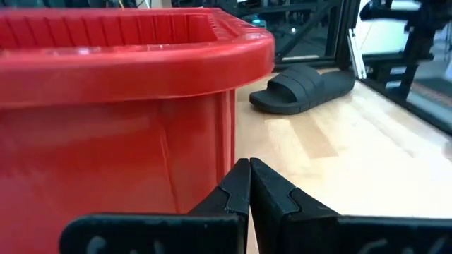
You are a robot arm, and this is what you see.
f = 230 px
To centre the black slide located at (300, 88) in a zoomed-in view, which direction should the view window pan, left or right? right
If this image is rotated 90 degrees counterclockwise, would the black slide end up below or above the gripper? above
